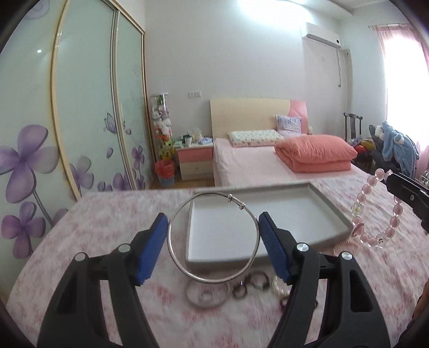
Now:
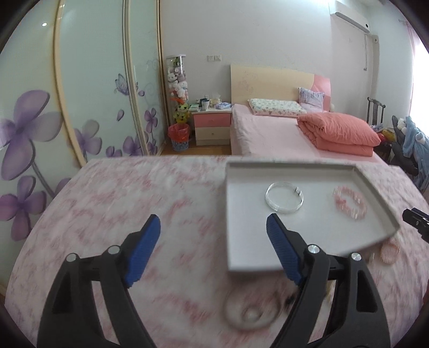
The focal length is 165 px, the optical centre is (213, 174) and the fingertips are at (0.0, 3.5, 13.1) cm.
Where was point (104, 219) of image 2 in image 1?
[102, 237]
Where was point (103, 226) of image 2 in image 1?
[102, 241]
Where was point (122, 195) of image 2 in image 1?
[115, 219]
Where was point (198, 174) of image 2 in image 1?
[173, 203]
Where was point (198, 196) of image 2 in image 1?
[172, 218]
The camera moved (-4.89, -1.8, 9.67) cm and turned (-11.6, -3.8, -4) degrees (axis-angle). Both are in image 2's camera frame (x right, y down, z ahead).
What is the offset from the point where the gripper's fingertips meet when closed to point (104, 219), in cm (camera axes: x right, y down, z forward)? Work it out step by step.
Match in image 1: (102, 237)
Lens distortion: too large to triangulate
Depth by eye ~ 24.0 cm
Right of the camera ~ -19.7 cm
Down from the camera ~ 8.1 cm
From the fingertips = (right, down, depth) - fingertips = (-19.7, 8.1, 24.0) - (0.0, 3.5, 13.1) = (-19.7, 4.6, 10.9) cm
Is that point where the fingertips would close? no
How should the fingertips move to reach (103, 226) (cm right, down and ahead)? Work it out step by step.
Match in image 1: (102, 241)
Lens distortion: too large to triangulate
Depth by eye ~ 22.8 cm
Right of the camera ~ -19.0 cm
Down from the camera ~ 9.0 cm
From the fingertips = (right, down, depth) - fingertips = (-19.0, 9.0, 22.8) - (0.0, 3.5, 13.1) = (-19.0, 5.5, 9.7) cm
Is that point where the fingertips would close? no
